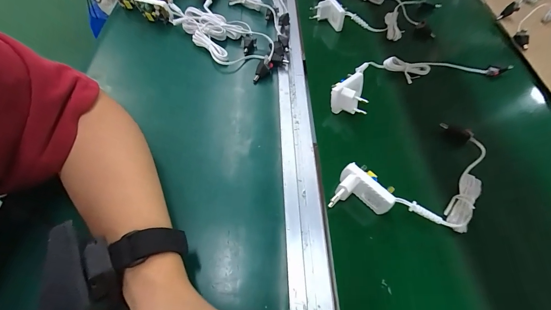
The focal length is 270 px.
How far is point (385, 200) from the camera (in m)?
0.28
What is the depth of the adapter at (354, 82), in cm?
40.4
